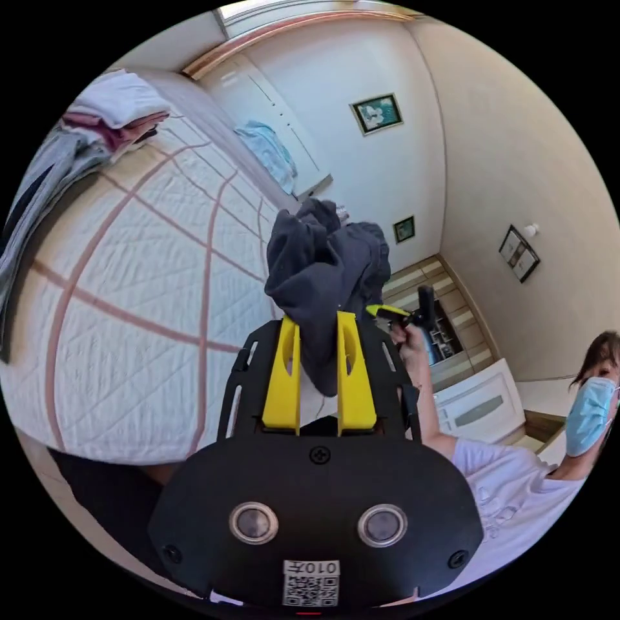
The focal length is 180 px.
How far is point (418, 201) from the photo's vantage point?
8.070 feet

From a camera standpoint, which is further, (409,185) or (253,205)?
(409,185)

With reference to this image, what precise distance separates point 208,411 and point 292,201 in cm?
185.5

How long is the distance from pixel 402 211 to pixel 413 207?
0.739 feet

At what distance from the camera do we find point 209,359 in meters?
0.233

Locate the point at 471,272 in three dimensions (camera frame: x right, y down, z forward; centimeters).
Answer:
(337.9, -93.3, 285.1)

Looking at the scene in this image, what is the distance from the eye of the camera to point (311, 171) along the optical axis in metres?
1.839

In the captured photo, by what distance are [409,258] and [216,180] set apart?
4417mm

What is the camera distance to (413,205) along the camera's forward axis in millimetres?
2541

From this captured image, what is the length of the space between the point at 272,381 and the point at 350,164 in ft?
8.937

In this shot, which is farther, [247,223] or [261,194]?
[261,194]

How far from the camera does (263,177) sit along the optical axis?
1.035 metres

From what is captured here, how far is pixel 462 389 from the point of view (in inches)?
65.91

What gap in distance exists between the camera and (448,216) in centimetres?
268.3

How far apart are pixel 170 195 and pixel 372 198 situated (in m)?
2.899

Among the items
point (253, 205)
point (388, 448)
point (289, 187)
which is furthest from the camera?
point (289, 187)

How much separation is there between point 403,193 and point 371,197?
58.8cm

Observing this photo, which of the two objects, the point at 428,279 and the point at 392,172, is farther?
the point at 428,279

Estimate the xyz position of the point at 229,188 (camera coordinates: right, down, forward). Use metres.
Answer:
(-0.291, -0.456, 0.510)

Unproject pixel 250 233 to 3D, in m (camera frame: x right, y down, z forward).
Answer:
(-0.193, -0.265, 0.526)

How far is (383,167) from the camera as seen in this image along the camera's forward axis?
1.906 meters

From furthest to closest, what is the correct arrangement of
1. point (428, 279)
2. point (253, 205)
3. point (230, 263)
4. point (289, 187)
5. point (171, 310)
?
1. point (428, 279)
2. point (289, 187)
3. point (253, 205)
4. point (230, 263)
5. point (171, 310)

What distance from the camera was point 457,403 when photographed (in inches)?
64.81
